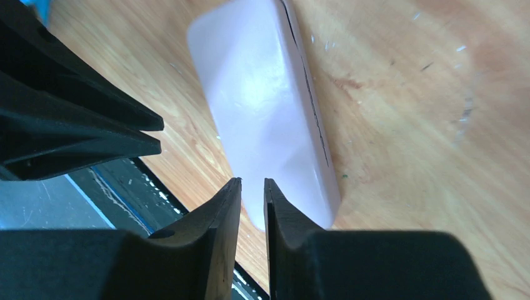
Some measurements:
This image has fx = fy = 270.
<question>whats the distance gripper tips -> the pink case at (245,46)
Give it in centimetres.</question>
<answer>8.3</answer>
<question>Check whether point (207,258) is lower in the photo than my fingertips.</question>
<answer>yes</answer>
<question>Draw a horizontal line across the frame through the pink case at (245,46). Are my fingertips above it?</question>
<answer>no</answer>
